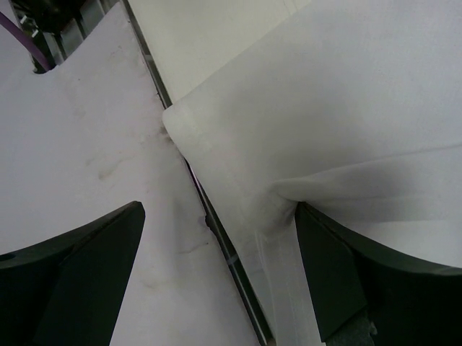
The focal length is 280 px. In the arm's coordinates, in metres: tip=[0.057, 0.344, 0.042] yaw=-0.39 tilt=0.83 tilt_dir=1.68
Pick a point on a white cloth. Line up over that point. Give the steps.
White cloth: pixel (334, 114)
Spot straight below the gripper: (239, 198)
Offset right in the image ≈ 0.052 m
Offset up in the image ≈ 0.048 m
Image right, in the arm's axes = (cos(yaw), sin(yaw)) = (cos(-0.39), sin(-0.39)) = (0.925, -0.380)
Image up, in the arm's axes = (-sin(yaw), cos(yaw)) = (0.380, 0.925)
Move = offset right × image right + offset up × image up = 0.052 × (0.925, -0.380) + 0.048 × (0.380, 0.925) = (0.066, 0.025) m
Goal = tip + move = (0.057, 0.344) + (0.066, 0.025) = (0.123, 0.369) m
Length of the move = √(0.066² + 0.025²) = 0.071 m
Lined up before moving (within 0.02 m)? 0.071 ≥ 0.02, so no
